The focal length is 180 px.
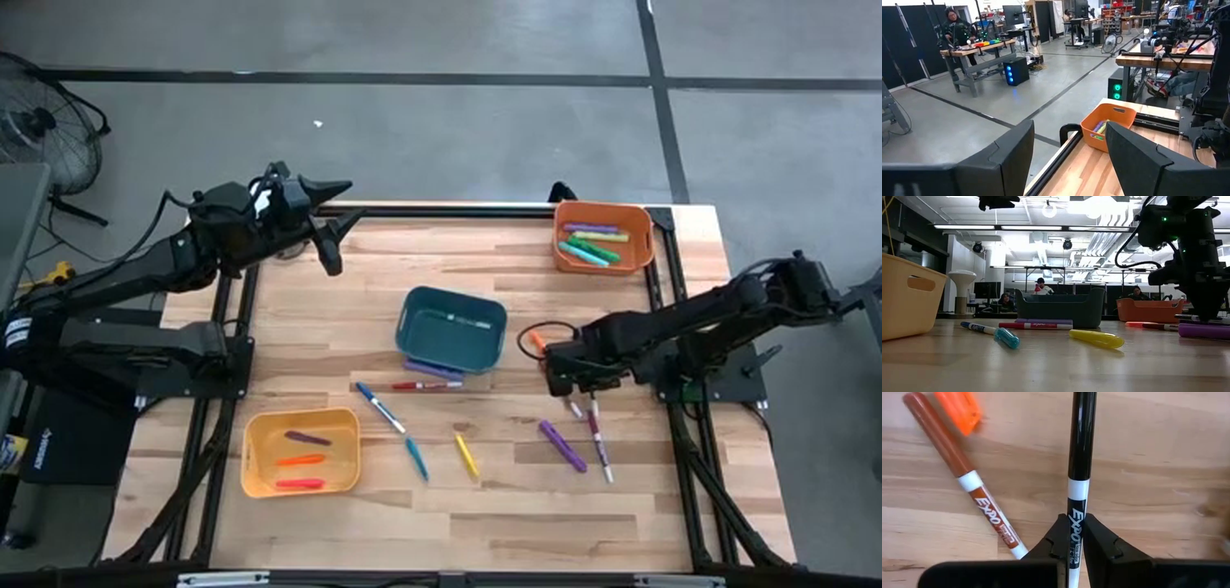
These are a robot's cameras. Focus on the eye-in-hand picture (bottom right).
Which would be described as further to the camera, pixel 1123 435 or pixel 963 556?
pixel 963 556

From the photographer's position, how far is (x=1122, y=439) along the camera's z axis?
4.46 inches

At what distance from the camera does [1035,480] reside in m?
0.123

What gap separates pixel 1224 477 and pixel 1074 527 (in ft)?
0.388

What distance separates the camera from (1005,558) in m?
0.148

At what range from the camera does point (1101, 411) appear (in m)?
0.107

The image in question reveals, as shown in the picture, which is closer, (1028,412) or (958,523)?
(1028,412)

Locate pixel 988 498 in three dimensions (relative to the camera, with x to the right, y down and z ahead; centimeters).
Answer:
(-4.3, 0.5, 11.7)

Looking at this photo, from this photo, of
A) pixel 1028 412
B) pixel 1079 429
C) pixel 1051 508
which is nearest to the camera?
pixel 1079 429

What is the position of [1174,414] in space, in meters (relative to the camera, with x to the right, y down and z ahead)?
(0.073, -0.047, 0.108)

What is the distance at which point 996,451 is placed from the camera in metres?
0.114

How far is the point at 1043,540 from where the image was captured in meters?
0.072

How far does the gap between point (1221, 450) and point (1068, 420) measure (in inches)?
4.15

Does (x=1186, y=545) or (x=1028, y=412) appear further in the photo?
(x=1186, y=545)

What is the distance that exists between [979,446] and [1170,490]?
0.134m

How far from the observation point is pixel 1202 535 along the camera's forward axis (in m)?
0.145

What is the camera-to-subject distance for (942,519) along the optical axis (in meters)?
0.132

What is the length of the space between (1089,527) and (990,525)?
8.3 centimetres

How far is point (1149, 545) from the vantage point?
0.147 meters

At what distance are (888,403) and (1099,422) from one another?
121 millimetres

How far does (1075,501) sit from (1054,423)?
50 mm

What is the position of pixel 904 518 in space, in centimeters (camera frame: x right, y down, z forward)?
(-10.9, 2.0, 13.1)

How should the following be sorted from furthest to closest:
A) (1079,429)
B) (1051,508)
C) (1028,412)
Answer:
(1051,508)
(1028,412)
(1079,429)
